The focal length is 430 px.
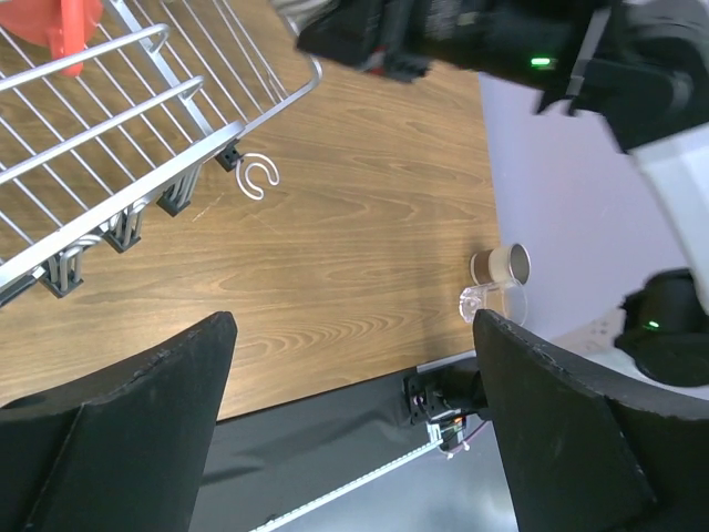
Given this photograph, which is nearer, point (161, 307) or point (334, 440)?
point (161, 307)

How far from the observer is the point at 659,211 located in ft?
2.47

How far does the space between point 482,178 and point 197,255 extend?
630 millimetres

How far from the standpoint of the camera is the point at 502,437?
0.12m

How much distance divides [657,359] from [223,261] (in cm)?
44.1

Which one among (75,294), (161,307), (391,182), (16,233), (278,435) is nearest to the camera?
(16,233)

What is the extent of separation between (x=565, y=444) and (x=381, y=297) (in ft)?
1.84

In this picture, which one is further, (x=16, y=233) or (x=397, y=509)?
(x=397, y=509)

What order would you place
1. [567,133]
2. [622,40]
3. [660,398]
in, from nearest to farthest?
[660,398], [622,40], [567,133]

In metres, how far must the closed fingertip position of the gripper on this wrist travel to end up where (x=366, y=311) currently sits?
0.47

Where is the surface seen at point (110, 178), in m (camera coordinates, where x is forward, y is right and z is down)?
(0.400, -0.231, -0.084)

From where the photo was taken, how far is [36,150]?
14.46 inches

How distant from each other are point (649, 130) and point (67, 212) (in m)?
0.46

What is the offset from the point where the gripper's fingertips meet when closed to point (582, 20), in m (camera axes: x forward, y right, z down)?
(0.103, 0.134, -0.164)

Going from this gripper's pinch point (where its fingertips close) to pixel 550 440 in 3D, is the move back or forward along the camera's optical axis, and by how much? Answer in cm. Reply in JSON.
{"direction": "back", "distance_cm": 5.8}

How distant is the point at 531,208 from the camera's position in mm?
920

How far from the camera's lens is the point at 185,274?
450 mm

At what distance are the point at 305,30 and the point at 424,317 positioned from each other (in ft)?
1.57

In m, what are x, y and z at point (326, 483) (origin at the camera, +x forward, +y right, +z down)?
(0.533, -0.040, 0.265)

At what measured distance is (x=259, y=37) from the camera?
1.806ft

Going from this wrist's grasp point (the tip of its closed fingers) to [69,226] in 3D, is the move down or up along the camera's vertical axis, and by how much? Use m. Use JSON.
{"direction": "up", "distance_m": 0.036}

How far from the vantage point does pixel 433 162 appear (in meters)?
0.78

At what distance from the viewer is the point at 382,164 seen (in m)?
0.68

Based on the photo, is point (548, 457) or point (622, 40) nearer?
point (548, 457)

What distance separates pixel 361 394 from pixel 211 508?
0.23 metres

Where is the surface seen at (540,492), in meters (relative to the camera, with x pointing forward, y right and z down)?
(0.097, 0.041, 0.050)

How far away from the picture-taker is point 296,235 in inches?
21.78
